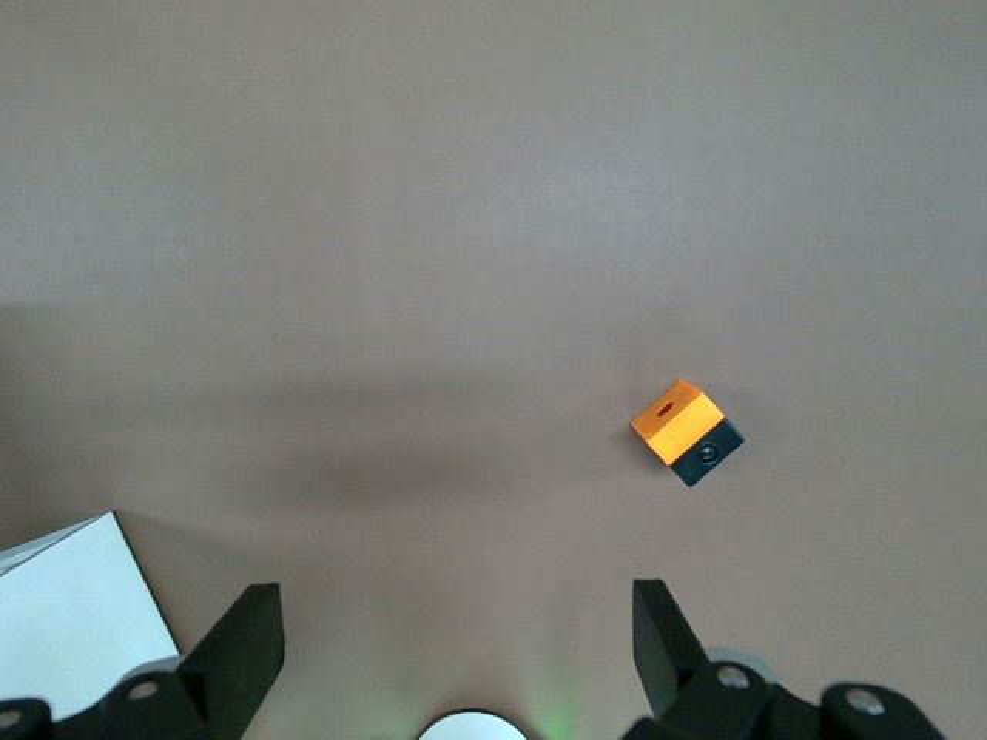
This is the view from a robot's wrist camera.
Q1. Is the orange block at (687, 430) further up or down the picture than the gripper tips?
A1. up

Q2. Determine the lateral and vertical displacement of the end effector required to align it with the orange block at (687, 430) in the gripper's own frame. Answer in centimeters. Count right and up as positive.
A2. (+19.5, -4.3)

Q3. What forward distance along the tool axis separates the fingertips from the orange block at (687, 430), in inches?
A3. 15.7

